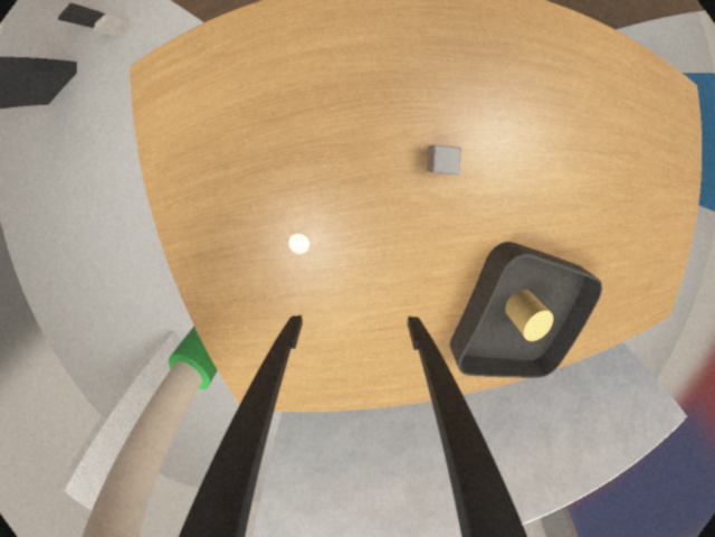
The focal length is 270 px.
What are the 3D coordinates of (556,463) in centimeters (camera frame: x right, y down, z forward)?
(44.0, 43.0, 36.5)

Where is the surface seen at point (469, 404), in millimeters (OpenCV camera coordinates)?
(291, 351, 595)

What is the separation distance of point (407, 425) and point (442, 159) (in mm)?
598

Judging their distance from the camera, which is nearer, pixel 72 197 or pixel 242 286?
pixel 242 286

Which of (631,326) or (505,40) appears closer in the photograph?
(505,40)

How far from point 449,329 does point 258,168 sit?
326 millimetres

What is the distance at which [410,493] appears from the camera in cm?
41.0

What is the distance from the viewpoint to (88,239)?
1270 millimetres

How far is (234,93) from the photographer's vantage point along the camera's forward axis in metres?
0.238

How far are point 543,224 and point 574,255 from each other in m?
0.090

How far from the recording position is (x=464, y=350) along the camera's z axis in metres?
0.322

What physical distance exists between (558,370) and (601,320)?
33.0 centimetres

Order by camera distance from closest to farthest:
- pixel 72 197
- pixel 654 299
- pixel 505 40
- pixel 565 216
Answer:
1. pixel 505 40
2. pixel 565 216
3. pixel 654 299
4. pixel 72 197

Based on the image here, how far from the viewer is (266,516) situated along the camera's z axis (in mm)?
376

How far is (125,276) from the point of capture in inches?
54.56

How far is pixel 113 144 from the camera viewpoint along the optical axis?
1.025 meters

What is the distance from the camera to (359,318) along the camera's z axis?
0.354 m
